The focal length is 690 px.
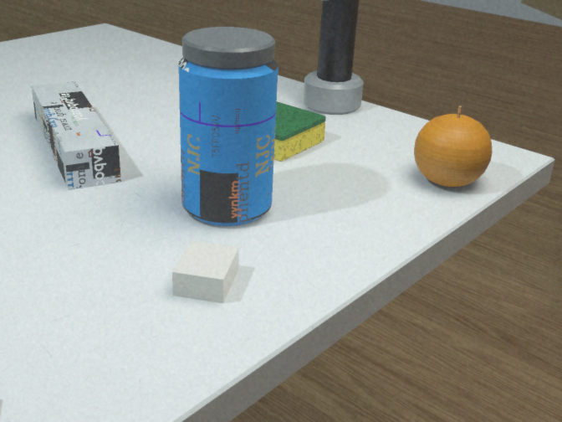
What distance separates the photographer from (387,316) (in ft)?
5.57

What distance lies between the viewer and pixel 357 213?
58.1 cm

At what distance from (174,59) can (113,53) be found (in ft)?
0.30

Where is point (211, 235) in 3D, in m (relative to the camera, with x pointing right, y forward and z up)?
(-0.054, 0.538, -0.019)

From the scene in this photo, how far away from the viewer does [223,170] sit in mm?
523

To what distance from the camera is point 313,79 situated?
787 millimetres

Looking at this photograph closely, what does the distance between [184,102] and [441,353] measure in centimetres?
122.0

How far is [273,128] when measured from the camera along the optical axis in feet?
1.75

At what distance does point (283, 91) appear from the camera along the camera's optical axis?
0.86 m

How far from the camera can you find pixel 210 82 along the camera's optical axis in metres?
0.49

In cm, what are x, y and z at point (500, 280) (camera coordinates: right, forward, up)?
(58.4, 186.1, -18.6)

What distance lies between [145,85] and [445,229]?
451 millimetres

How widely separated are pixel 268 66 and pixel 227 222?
125mm

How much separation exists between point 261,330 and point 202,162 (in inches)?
5.89

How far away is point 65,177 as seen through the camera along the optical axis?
596mm

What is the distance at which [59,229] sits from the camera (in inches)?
21.09

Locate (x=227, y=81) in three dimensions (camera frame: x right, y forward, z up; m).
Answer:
(-0.038, 0.490, 0.092)

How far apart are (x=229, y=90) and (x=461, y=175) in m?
0.23
